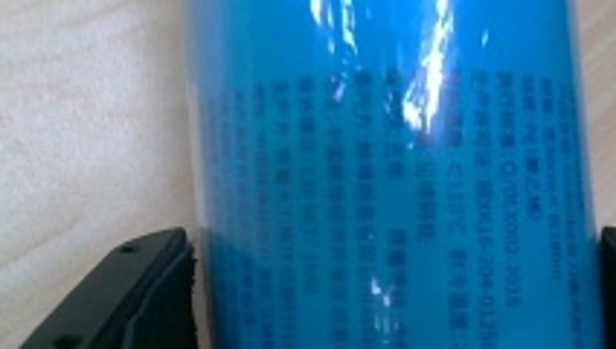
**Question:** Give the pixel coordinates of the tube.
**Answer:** (399, 173)

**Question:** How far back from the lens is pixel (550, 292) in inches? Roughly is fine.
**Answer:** It's about 3 inches away.

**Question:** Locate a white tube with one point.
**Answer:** I can't spot any white tube.

